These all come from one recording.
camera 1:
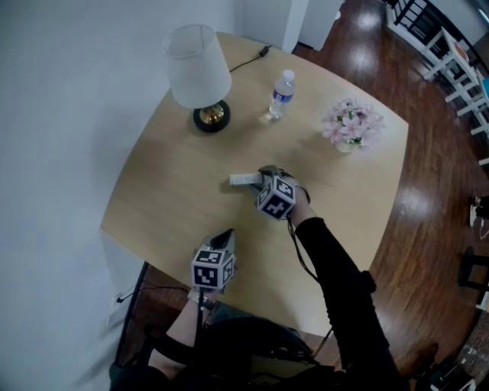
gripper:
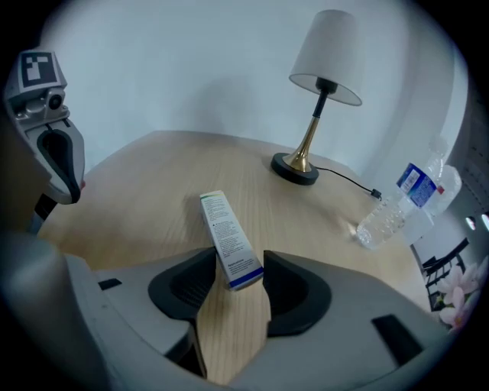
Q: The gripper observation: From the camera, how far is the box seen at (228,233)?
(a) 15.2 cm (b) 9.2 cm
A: b
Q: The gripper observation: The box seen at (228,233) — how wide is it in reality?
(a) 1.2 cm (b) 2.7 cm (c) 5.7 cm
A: b
